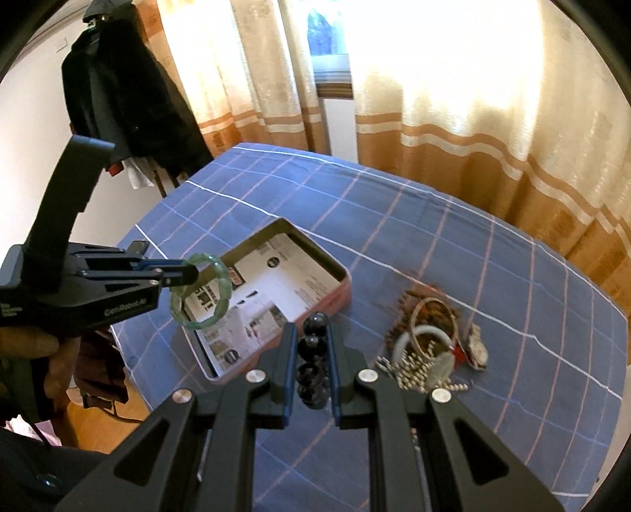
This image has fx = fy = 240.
- depth of pixel (468, 255): 11.9 inches
- pixel (195, 187) depth from viewpoint: 21.4 inches
- depth at pixel (392, 329): 10.4 inches
- distance between pixel (392, 329) and pixel (452, 242): 6.9 inches
- estimated depth of pixel (321, 161): 19.2 inches
- distance camera to pixel (361, 68): 19.7 inches
- pixel (390, 324)-pixel (452, 242) closer to camera: pixel (390, 324)
